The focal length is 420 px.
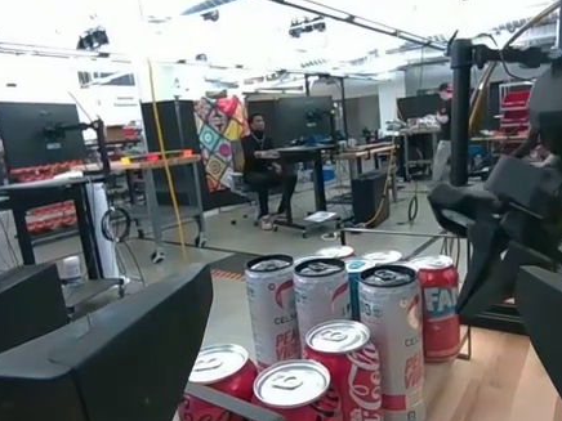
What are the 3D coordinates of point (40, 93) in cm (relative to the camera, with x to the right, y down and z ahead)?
(-277.9, -136.9, 516.4)

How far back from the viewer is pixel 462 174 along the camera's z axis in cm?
111.3

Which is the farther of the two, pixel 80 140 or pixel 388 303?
pixel 80 140

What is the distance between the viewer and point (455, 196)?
1.266 ft

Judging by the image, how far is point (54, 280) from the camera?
2.446 m

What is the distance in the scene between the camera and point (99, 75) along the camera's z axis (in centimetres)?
544.5

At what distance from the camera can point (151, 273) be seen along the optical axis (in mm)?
3772

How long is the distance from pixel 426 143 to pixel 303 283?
219.86 inches

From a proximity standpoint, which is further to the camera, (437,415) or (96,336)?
(437,415)

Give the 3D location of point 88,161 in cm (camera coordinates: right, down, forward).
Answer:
(-148.1, -38.0, 340.9)

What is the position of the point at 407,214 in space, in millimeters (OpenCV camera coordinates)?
(1478, 45, 4712)

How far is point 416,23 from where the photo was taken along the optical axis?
5.094 m

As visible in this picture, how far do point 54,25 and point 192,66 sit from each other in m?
1.579

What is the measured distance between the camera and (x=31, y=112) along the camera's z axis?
2.887 m

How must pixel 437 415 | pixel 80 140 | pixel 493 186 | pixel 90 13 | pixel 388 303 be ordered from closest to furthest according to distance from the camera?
pixel 493 186 → pixel 388 303 → pixel 437 415 → pixel 80 140 → pixel 90 13

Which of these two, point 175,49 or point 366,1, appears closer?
point 366,1

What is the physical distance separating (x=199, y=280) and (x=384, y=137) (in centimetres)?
547.0

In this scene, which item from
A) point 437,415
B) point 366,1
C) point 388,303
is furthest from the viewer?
point 366,1

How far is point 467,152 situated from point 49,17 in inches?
215.85

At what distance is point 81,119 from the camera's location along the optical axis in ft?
10.916

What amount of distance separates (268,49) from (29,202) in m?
3.806

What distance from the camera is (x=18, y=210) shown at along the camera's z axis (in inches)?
117.62

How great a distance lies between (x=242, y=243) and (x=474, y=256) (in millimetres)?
4159
